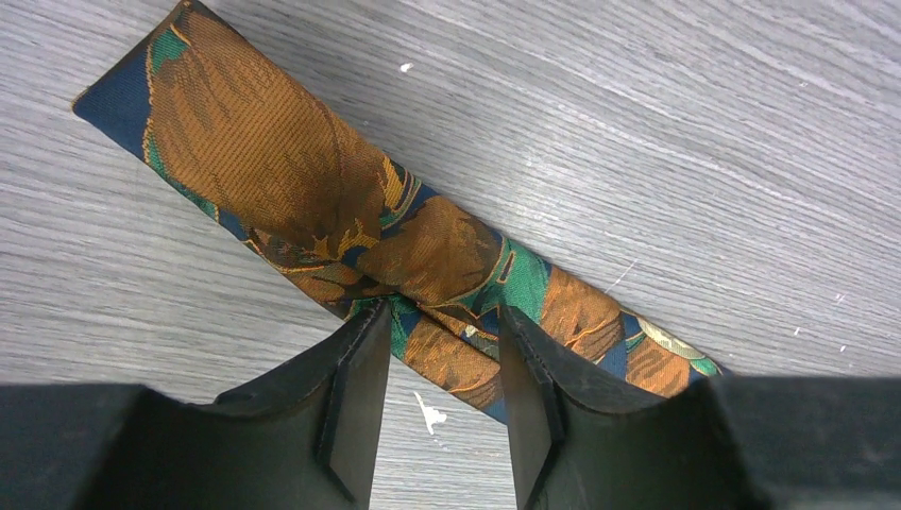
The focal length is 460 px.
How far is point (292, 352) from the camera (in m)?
0.155
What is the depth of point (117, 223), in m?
0.126
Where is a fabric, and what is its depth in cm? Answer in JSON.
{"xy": [367, 239], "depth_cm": 13.5}
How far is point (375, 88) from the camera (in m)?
0.125
